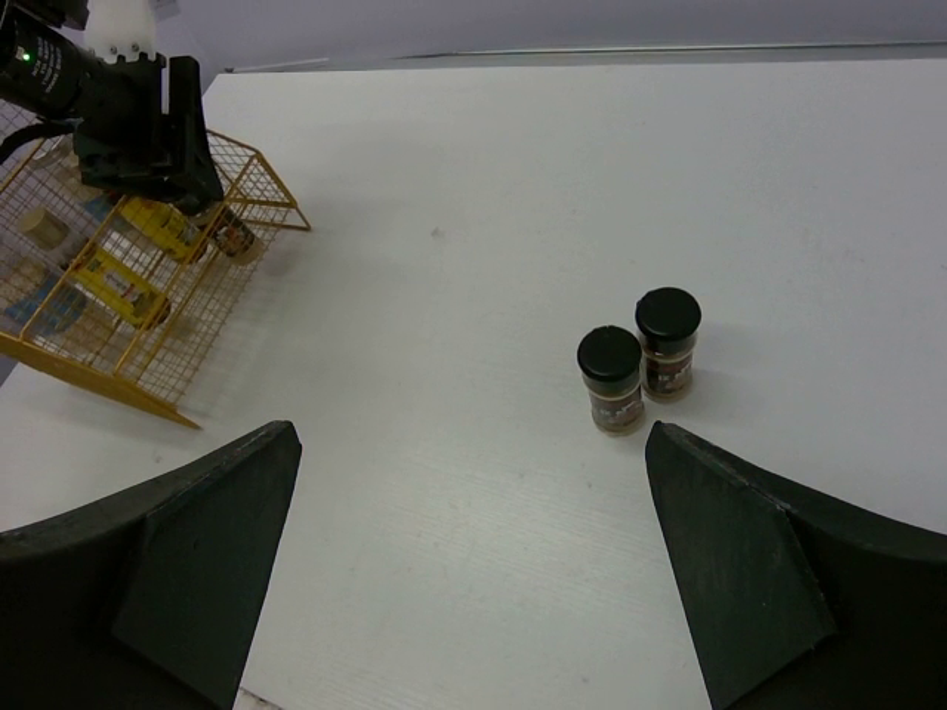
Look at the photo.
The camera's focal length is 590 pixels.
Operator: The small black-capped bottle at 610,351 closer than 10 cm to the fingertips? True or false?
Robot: False
